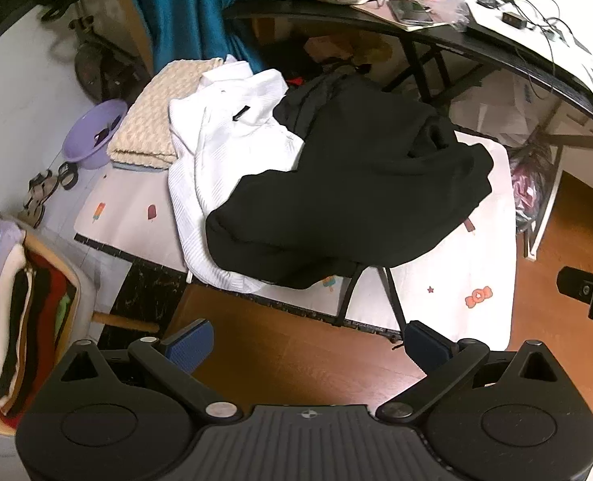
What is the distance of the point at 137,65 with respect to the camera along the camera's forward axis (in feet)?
3.68

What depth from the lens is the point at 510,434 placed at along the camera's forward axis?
4.0cm

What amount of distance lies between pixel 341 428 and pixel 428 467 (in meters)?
0.02

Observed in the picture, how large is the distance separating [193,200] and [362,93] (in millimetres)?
400

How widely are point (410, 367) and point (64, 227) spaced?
167.8cm

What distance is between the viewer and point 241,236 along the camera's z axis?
42.7cm

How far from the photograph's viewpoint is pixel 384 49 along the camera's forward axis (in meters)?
0.99

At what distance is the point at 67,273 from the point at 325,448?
29.42 inches

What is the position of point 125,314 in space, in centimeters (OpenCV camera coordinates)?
(-66.4, 27.9, 100.6)

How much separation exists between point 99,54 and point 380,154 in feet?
5.18

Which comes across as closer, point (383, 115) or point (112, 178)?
point (383, 115)

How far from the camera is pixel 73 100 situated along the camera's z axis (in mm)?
1372

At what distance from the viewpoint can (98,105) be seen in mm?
1365

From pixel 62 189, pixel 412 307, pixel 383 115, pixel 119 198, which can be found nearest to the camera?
pixel 412 307

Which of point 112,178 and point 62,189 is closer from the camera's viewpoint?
point 112,178

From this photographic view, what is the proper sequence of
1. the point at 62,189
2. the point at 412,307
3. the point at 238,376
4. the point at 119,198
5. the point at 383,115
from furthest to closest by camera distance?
1. the point at 62,189
2. the point at 238,376
3. the point at 119,198
4. the point at 383,115
5. the point at 412,307

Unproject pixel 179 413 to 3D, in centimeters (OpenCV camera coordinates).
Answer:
(-2.6, 3.8, 5.5)

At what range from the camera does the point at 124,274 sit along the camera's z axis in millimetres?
1090

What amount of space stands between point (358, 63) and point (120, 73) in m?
1.01

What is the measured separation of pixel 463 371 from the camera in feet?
0.23

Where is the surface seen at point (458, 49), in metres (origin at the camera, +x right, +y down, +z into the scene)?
(0.345, -0.423, 0.488)

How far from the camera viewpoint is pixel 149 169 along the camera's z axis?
0.65 meters

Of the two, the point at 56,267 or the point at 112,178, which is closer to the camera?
the point at 56,267
